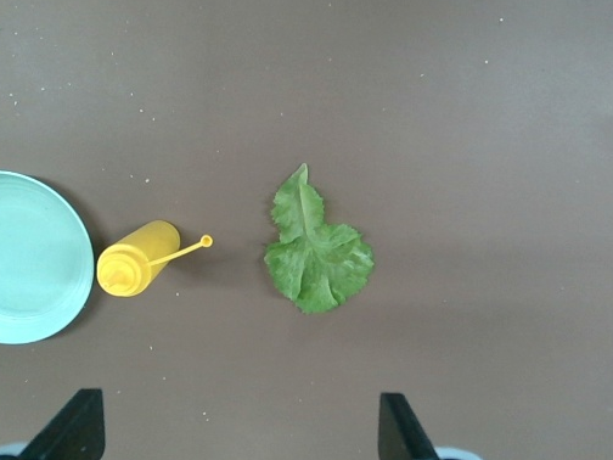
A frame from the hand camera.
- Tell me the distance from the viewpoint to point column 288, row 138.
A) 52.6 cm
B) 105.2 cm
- A)
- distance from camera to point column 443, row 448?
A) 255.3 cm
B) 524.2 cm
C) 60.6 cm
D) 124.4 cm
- C)
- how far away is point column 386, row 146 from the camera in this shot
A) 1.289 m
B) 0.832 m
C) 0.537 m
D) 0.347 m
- C)
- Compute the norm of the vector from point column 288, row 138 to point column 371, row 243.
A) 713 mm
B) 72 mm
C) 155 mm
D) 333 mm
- C)
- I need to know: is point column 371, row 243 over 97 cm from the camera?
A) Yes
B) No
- B)
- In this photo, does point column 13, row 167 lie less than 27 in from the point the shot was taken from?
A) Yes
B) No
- A)
